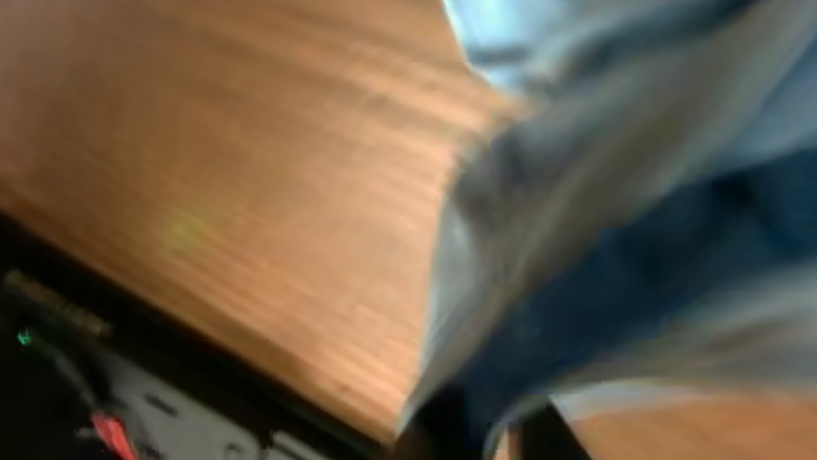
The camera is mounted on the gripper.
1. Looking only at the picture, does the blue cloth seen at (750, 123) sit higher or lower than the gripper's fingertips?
Higher.
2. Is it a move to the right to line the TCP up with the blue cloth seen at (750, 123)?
yes
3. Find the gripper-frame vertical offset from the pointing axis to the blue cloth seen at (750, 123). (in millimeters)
33 mm up.
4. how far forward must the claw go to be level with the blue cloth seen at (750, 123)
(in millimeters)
Approx. 61 mm.
